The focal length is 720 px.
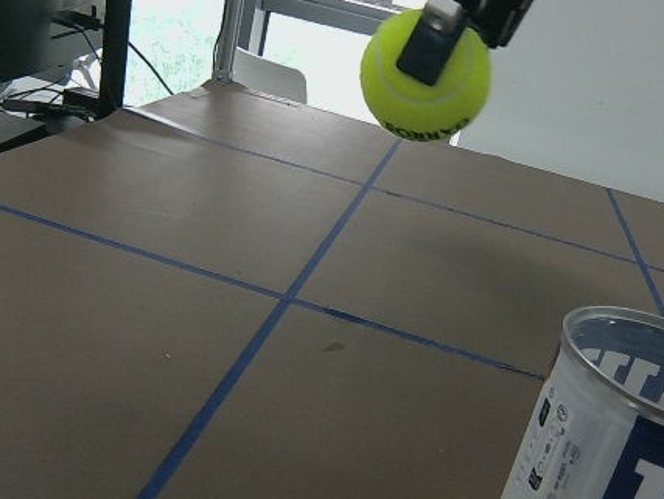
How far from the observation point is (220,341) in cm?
59.2

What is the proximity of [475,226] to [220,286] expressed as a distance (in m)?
0.438

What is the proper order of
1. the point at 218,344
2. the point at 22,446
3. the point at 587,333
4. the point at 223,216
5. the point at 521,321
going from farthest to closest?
the point at 223,216
the point at 521,321
the point at 218,344
the point at 22,446
the point at 587,333

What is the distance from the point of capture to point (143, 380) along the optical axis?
525mm

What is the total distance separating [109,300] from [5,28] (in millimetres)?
551

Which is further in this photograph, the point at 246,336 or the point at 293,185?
the point at 293,185

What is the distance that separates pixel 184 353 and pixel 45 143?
0.475 metres

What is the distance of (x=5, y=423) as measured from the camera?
1.499 feet

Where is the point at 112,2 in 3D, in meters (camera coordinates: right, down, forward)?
(-0.353, -0.398, 1.152)

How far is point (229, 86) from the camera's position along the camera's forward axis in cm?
141.0

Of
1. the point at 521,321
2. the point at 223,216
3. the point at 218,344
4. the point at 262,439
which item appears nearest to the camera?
the point at 262,439

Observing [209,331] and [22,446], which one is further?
[209,331]

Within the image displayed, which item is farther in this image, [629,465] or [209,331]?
[209,331]

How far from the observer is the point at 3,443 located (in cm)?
44.1

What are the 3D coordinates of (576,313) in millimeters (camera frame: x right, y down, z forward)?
(90, 23, 266)

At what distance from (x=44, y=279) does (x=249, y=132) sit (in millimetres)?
583

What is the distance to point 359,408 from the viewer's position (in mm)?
553

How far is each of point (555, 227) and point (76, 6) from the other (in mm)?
834

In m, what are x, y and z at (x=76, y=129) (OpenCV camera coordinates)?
(-0.348, -0.164, 0.986)

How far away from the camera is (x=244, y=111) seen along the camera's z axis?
1.275 meters

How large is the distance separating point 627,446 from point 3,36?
97.1 centimetres

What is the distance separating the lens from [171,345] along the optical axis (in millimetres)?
573

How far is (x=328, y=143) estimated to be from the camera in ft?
3.924
